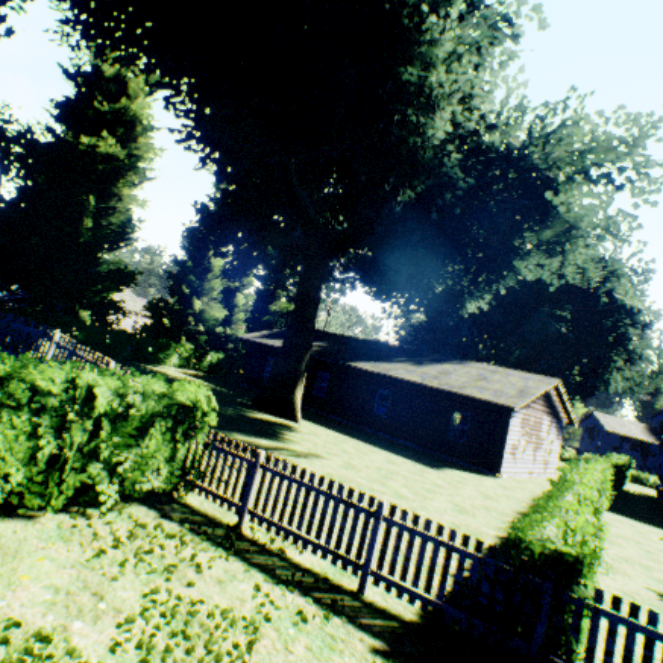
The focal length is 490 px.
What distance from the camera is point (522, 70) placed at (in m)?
19.4

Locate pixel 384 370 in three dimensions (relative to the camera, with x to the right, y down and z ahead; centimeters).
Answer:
(317, 218, 2921)

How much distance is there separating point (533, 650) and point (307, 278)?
71.0ft

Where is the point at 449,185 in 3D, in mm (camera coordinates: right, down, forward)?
(5908, -7333, 23482)

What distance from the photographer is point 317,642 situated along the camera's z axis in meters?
6.34

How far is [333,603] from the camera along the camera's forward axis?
7292 mm

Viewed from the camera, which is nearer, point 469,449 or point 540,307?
point 469,449

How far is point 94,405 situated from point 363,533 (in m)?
4.73

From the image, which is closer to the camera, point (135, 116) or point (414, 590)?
point (414, 590)

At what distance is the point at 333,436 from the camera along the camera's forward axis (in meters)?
24.2

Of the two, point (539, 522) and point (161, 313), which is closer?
point (539, 522)

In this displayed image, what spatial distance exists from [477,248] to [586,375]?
1284 inches

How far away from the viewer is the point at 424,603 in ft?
25.0

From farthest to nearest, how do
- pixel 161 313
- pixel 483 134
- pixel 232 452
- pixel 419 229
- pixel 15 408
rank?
pixel 161 313
pixel 419 229
pixel 483 134
pixel 232 452
pixel 15 408

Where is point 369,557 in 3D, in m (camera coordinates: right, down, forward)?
(0.60, 3.47, 8.01)

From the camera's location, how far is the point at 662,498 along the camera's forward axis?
35.0 metres

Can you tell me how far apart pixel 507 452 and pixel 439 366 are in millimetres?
6973

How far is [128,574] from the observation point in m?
6.68

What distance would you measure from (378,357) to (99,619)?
27.4 metres

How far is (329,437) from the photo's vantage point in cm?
2346

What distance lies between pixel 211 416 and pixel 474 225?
660 inches

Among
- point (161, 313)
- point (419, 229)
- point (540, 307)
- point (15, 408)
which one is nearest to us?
point (15, 408)

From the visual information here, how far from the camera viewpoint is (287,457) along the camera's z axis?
16.5m
